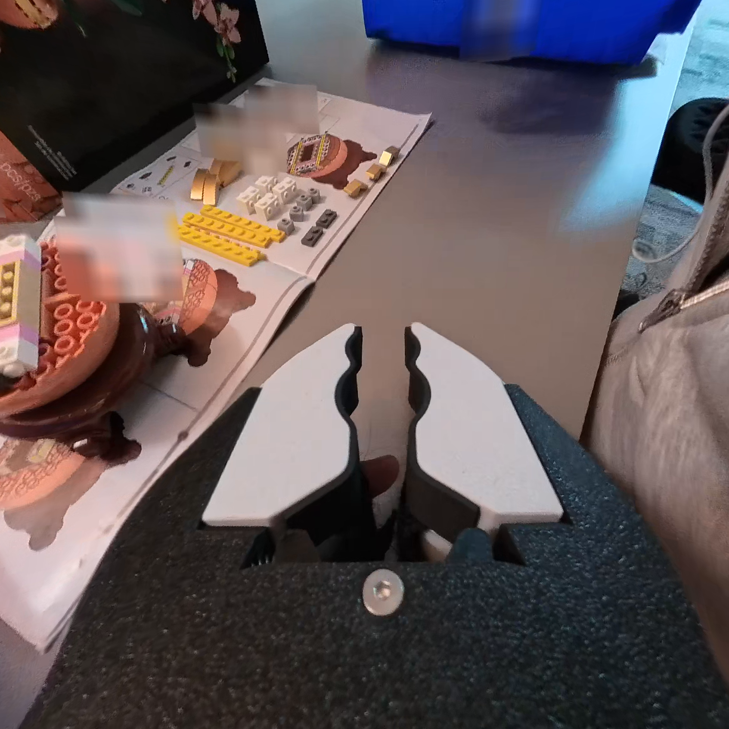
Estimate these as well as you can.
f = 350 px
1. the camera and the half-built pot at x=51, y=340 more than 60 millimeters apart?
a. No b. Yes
b
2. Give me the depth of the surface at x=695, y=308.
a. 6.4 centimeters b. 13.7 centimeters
b
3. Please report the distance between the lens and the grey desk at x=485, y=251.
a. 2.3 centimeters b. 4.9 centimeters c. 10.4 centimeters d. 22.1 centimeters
d
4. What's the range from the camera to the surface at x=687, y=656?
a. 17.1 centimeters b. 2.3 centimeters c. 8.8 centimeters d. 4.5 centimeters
d
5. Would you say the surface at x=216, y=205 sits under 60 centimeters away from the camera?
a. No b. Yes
b
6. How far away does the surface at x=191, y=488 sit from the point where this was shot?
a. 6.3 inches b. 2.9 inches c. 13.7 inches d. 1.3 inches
b
